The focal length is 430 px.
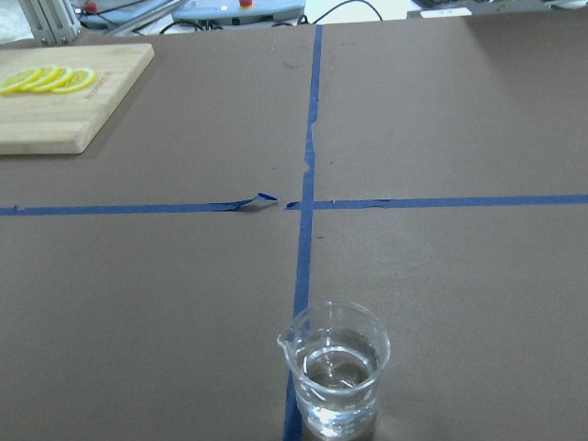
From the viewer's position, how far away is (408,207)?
1.167 ft

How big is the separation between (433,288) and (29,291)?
0.293 metres

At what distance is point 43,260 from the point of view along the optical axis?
0.343 m

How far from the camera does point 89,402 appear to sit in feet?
0.842

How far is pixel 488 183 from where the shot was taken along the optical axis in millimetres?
369

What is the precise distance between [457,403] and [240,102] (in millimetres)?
385

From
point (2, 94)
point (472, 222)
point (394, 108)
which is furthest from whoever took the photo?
point (2, 94)

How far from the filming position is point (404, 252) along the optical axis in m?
0.322

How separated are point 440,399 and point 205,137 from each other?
0.333 m

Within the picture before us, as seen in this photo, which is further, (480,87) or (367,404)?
(480,87)

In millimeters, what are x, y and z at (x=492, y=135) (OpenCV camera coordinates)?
(193, -83, 419)

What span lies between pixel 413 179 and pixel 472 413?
0.202 m

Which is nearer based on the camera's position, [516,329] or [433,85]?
[516,329]

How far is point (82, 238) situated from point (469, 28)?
22.02 inches

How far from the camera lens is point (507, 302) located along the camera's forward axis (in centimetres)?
28.4

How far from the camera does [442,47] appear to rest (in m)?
0.565

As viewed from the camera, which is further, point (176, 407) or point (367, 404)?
point (176, 407)

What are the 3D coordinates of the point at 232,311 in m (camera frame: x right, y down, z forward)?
(-0.042, 0.062, 0.296)

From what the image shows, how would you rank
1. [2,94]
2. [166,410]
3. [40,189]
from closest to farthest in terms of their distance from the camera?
[166,410] < [40,189] < [2,94]

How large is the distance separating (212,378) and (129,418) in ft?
0.164

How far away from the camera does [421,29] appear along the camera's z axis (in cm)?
60.9

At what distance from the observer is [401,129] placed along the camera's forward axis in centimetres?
43.7

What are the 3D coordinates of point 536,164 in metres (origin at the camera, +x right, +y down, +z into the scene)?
(0.214, -0.050, 0.383)
